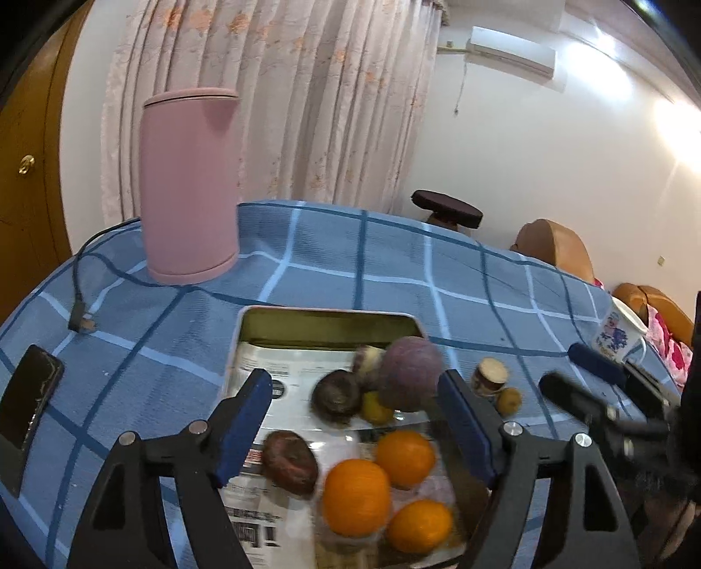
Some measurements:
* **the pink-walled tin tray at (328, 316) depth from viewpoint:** 22.2 centimetres
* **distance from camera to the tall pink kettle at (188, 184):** 22.4 centimetres
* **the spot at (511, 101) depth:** 159.4 centimetres
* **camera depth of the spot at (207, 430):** 6.9 centimetres
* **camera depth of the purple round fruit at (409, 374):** 15.4 centimetres
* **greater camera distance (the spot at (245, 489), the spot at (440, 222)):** The spot at (440, 222)
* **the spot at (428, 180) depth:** 234.5 centimetres
